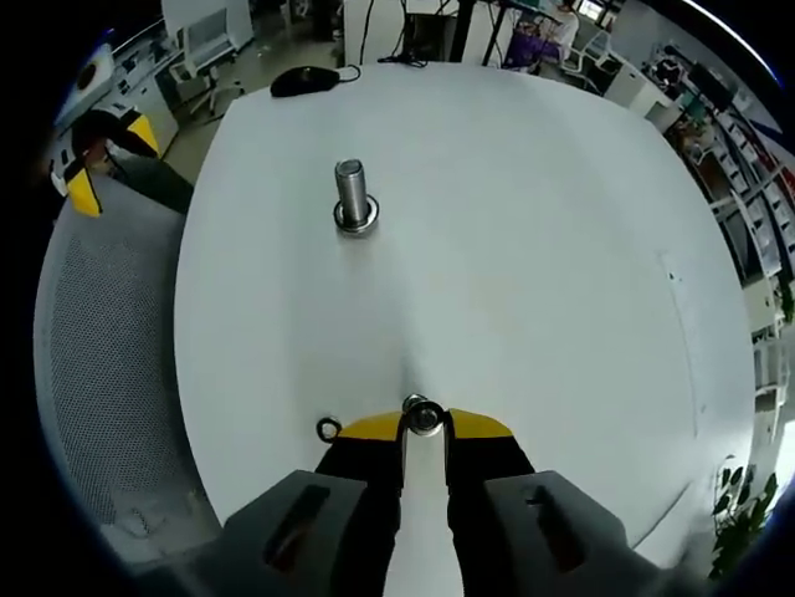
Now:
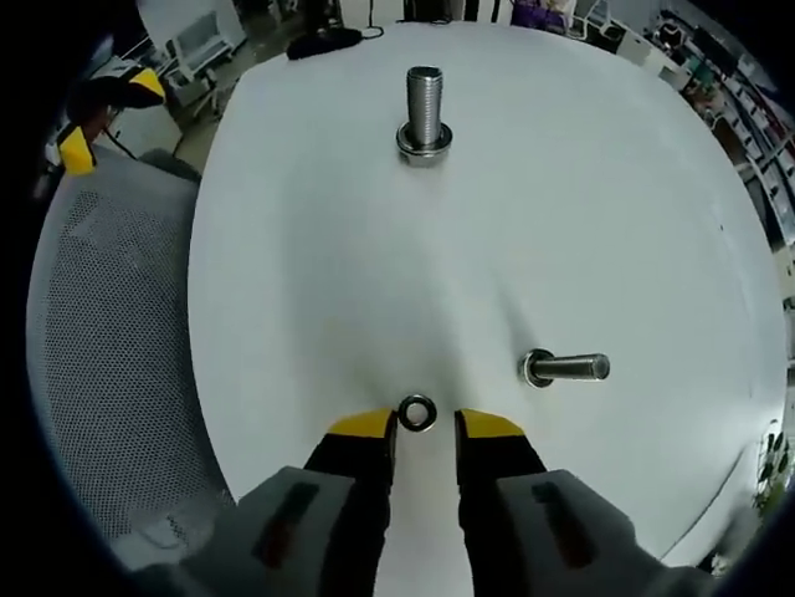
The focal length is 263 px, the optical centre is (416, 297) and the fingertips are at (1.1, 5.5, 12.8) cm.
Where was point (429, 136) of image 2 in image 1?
[356, 215]
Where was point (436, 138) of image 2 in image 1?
[363, 217]
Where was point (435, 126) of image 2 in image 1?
[361, 208]
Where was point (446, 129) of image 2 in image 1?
[374, 206]
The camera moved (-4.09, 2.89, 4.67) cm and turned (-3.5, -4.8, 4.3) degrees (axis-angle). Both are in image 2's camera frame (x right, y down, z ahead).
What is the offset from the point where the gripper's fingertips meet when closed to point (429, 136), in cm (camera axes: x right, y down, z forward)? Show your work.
Match in image 1: (356, 215)
Lens distortion: too large to triangulate
Depth ~ 13.9 cm
Right of the camera ~ 0.8 cm
Down from the camera ~ -9.8 cm
From the fingertips = (right, down, depth) - fingertips = (0.8, -9.8, 13.9) - (1.1, 5.5, 12.8) = (-0.3, -15.3, 1.1) cm
Between the fingers? no
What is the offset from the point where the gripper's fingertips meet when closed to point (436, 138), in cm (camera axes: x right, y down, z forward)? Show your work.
Match in image 1: (363, 217)
Lens distortion: too large to triangulate
Depth ~ 14.3 cm
Right of the camera ~ 1.2 cm
Down from the camera ~ -9.9 cm
From the fingertips = (right, down, depth) - fingertips = (1.2, -9.9, 14.3) - (1.1, 5.5, 12.8) = (0.1, -15.4, 1.5) cm
Between the fingers? no
